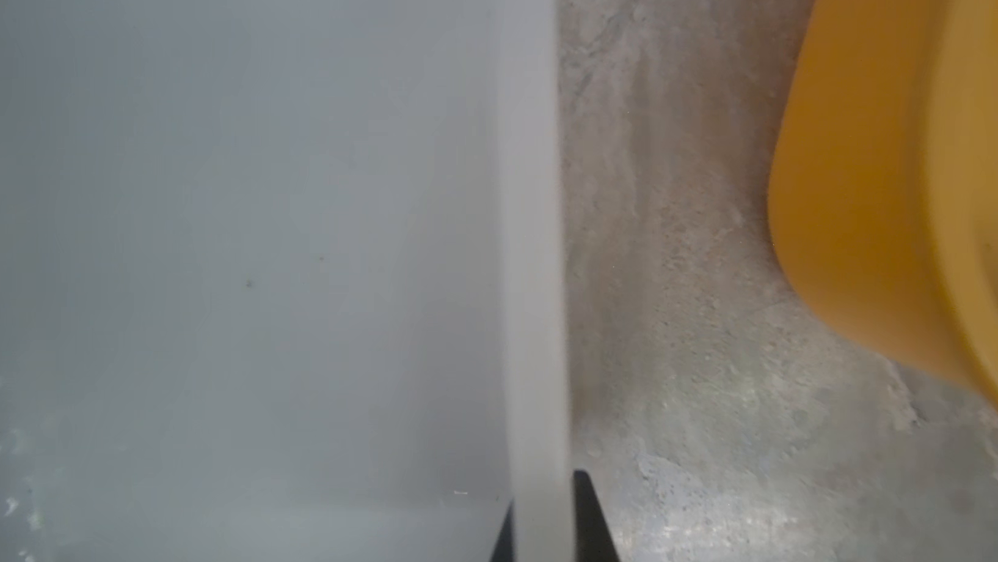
Does reaching the yellow tub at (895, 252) mean moving the hand left or right?

right

